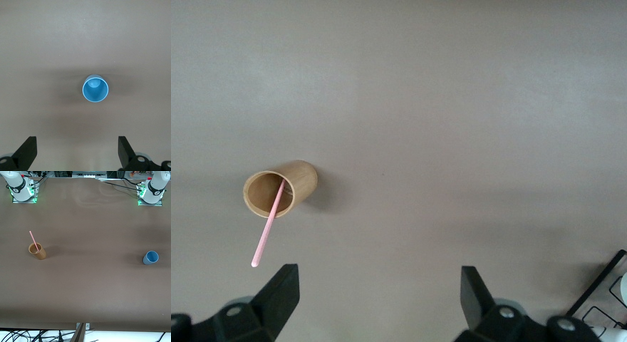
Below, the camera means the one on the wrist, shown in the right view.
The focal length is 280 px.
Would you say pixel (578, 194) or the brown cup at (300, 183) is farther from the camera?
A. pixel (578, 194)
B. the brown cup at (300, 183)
A. pixel (578, 194)
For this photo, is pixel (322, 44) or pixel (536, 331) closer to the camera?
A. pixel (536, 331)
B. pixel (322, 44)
A. pixel (536, 331)
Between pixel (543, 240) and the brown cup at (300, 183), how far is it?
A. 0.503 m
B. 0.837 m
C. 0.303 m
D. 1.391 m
A. 0.503 m
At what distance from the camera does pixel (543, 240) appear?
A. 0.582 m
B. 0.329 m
A. 0.582 m
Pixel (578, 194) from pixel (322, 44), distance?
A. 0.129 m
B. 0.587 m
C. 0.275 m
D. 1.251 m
B. 0.587 m
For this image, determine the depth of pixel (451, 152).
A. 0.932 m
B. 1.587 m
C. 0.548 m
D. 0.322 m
C. 0.548 m
